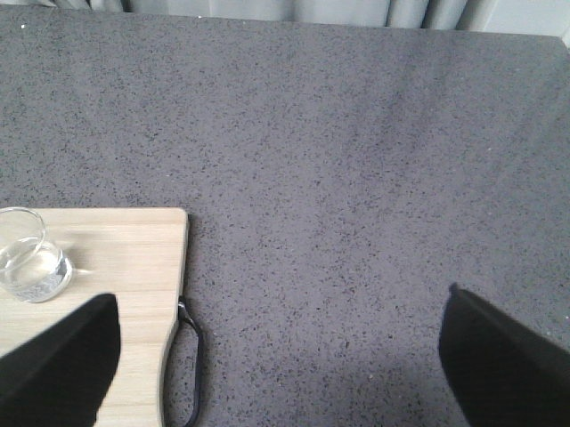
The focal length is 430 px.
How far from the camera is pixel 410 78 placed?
20.94 inches

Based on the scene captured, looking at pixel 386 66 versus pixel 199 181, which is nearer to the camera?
pixel 199 181

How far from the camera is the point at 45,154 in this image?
16.94 inches

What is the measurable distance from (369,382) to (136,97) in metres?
0.38

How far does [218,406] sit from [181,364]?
41 mm

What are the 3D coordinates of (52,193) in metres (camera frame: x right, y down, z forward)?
(-0.216, -0.010, 0.404)

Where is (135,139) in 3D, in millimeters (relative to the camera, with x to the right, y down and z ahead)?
(-156, -67, 449)

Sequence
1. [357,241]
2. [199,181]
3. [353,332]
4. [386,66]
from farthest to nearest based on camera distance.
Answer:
[386,66]
[199,181]
[357,241]
[353,332]

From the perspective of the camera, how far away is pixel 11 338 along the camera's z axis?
312mm

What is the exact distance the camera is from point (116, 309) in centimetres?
11.4

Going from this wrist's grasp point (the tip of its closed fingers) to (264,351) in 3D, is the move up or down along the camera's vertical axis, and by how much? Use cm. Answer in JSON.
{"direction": "down", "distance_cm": 8.0}

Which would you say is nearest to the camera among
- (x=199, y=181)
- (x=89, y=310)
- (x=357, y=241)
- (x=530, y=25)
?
(x=89, y=310)

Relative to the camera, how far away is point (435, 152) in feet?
1.52

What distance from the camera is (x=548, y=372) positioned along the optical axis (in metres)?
0.08

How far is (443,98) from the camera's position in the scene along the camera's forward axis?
0.51m

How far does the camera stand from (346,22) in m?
0.59

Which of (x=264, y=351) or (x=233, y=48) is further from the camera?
(x=233, y=48)

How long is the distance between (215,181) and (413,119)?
234 millimetres

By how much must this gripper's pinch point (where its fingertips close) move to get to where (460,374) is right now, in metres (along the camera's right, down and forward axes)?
(0.042, 0.010, -0.009)

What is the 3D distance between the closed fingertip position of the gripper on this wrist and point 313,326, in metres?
0.24

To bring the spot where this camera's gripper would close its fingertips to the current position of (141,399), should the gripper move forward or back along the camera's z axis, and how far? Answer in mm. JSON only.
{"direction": "forward", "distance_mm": 173}

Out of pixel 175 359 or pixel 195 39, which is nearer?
pixel 175 359

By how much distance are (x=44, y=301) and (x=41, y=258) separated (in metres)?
0.03

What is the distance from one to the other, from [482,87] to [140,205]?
416 millimetres

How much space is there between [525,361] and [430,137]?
420mm

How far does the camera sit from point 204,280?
0.36m

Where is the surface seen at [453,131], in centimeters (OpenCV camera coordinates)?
(18.3, -8.0, 48.4)
